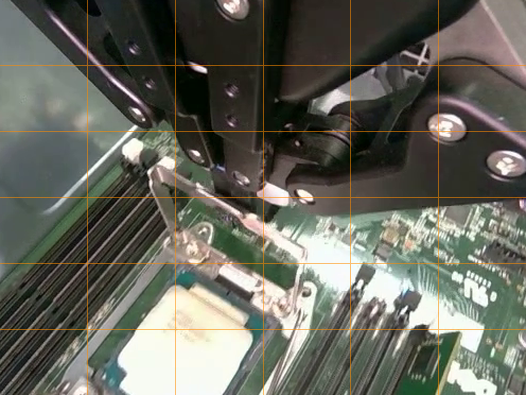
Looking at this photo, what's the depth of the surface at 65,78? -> 7 in
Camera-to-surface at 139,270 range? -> 8 in
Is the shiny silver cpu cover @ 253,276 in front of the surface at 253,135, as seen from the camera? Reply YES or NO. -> NO
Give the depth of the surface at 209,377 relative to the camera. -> 6 in
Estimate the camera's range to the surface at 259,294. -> 7 in
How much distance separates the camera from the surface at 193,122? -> 4 in
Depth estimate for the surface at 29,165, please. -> 7 in
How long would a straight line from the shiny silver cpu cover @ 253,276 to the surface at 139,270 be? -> 2 in
